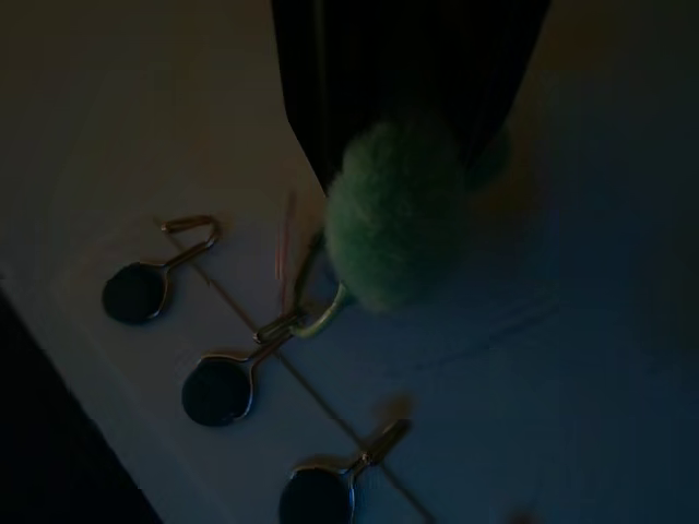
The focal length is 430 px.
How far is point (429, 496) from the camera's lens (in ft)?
0.480

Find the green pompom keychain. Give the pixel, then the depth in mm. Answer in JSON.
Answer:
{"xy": [399, 224], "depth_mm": 68}

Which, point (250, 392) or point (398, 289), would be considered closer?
point (398, 289)

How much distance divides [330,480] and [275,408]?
32 millimetres

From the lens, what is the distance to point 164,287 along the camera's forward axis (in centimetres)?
17.9

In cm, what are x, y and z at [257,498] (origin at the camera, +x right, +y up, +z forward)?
(-3.4, -8.4, 15.7)

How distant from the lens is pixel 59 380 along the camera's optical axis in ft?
0.608

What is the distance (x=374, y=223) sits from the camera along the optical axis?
0.069m

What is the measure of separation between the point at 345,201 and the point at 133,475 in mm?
161

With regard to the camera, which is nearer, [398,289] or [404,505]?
[398,289]

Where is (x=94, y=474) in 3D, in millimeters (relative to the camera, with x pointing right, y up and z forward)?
(-105, -84, 176)

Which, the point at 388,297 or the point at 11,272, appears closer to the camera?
the point at 388,297

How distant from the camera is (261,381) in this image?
0.164m

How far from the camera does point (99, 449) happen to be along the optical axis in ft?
0.580

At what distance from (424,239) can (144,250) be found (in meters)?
0.156

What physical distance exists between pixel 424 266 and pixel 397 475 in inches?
4.18

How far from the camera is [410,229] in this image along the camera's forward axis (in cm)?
6.8

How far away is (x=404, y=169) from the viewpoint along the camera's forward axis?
68mm
